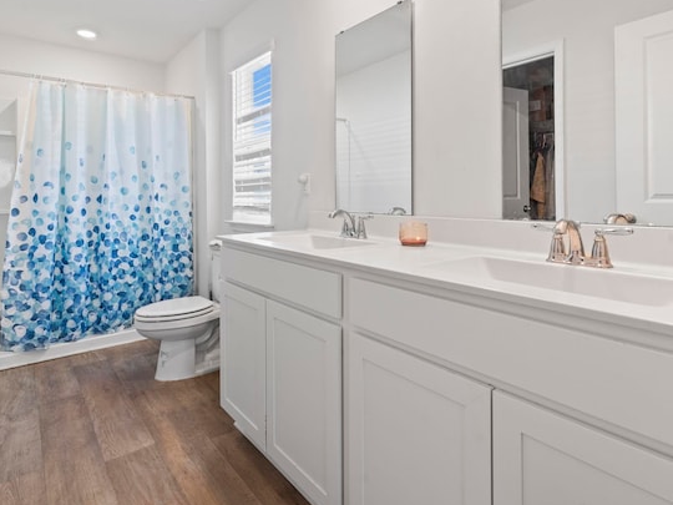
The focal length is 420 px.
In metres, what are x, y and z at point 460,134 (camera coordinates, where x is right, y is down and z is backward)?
(0.44, -0.42, -1.51)

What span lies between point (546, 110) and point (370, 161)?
0.78 m

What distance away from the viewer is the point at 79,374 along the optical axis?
2.60 meters

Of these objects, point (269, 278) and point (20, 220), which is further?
point (20, 220)

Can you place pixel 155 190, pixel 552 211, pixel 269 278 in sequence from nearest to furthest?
pixel 552 211
pixel 269 278
pixel 155 190

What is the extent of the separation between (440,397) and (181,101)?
313 centimetres

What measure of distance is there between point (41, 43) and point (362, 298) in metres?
3.76

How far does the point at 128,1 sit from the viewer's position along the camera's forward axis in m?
2.71

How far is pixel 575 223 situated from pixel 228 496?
1.44 m

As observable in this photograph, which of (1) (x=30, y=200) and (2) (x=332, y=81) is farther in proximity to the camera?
(1) (x=30, y=200)

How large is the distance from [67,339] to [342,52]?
2.64m

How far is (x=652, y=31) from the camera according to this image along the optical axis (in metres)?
1.06

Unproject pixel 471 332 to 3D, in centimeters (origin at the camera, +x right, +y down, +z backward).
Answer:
(28, 16, -88)

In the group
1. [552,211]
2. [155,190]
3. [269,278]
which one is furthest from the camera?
[155,190]

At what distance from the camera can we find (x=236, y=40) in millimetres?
2939

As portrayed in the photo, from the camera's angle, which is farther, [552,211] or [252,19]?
[252,19]

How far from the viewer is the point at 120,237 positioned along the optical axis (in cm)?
308

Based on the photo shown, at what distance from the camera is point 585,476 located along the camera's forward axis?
0.71 m

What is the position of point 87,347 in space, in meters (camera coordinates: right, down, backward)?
(-1.77, 0.67, -3.02)

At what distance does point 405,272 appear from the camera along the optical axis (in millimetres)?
1012

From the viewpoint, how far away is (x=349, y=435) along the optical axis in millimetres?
1210

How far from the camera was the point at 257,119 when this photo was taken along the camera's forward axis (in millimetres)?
2807

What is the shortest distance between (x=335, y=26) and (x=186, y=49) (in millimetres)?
2003
